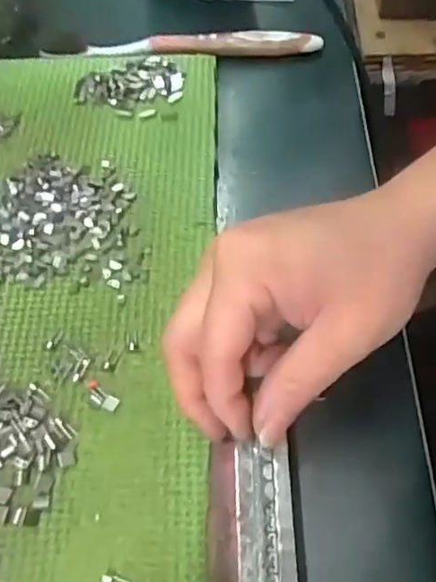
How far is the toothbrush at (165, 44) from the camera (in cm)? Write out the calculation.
Edges: (40, 53), (320, 51)
Actual span across the line of sight ≈ 18.4 cm
Span in pixels = sqrt((320 - 40)^2 + (53 - 51)^2) = 280 px
Focal length ≈ 590 px
Depth = focal length * actual span / span in pixels = 590 * 18.4 / 280 = 38.8 cm
